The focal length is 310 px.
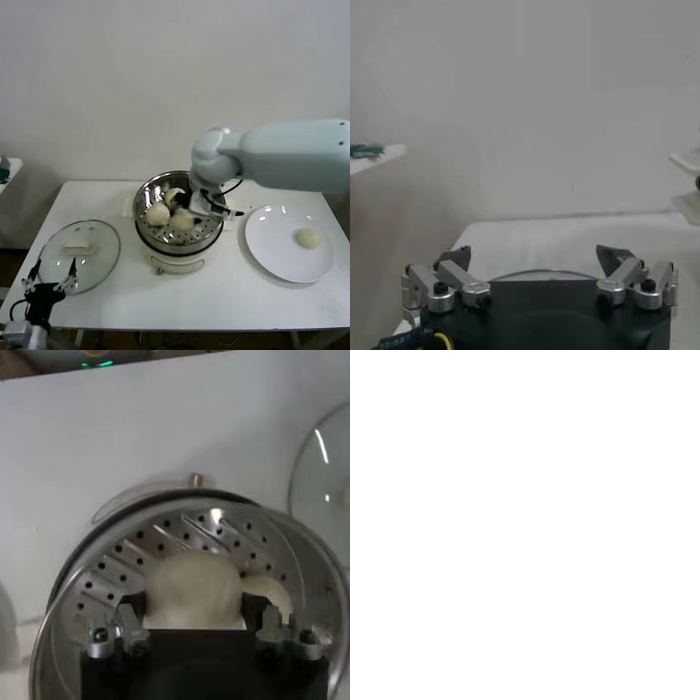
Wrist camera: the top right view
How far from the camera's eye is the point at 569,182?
0.701 m

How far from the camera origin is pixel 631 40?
2.012 ft

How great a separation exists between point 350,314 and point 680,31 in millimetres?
1067

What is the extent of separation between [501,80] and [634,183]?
0.361m

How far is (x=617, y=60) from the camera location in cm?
62.6

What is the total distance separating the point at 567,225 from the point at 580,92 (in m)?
0.282

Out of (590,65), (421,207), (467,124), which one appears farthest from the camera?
(421,207)

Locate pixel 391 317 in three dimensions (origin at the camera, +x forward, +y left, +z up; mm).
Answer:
(848, 371, -393)

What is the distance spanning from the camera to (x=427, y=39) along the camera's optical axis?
65.5cm

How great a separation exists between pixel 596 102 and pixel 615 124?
0.062m

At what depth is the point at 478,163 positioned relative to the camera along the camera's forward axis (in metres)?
0.713

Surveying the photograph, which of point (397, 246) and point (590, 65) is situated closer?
point (590, 65)

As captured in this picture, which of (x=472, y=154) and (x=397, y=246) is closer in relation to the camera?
(x=472, y=154)

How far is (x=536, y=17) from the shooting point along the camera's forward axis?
0.621 m

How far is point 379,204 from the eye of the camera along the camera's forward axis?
2.514ft

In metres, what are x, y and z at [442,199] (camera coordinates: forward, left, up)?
(0.745, 0.200, -0.058)

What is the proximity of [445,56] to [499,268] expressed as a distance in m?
0.449

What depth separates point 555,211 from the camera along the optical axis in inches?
28.42

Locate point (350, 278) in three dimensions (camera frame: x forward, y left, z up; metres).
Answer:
(0.832, 0.476, -0.283)

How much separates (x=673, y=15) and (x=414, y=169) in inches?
24.78

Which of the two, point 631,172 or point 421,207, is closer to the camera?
point 631,172

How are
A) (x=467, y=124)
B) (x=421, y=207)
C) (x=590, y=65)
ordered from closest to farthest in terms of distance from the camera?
(x=590, y=65), (x=467, y=124), (x=421, y=207)

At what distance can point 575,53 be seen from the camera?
2.071ft
